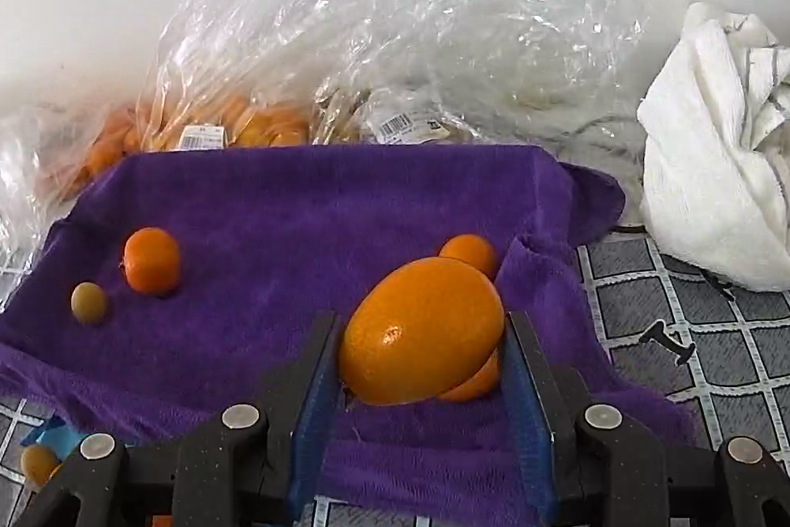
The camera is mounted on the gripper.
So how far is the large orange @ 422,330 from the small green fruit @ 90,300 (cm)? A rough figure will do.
~25 centimetres
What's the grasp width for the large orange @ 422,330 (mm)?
About 41 millimetres, judging by the image.
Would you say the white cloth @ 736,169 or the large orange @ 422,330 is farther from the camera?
The white cloth is the more distant one.
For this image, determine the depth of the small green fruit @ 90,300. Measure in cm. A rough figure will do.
Approximately 25 centimetres.
